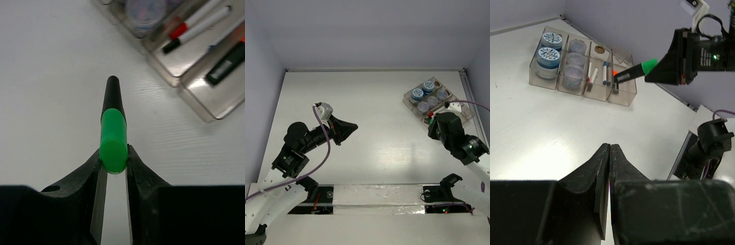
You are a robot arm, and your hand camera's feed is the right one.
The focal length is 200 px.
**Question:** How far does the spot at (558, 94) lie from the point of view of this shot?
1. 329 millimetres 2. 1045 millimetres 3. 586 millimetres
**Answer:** 3. 586 millimetres

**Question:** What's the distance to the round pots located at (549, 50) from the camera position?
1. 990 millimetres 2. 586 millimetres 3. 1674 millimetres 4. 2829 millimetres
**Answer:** 2. 586 millimetres

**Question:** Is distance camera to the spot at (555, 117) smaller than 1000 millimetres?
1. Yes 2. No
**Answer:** 1. Yes

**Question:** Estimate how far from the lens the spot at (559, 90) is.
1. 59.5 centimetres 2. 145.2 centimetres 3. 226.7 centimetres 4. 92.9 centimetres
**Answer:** 1. 59.5 centimetres

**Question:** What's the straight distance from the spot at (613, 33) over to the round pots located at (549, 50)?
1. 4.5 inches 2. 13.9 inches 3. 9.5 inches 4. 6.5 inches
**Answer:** 2. 13.9 inches

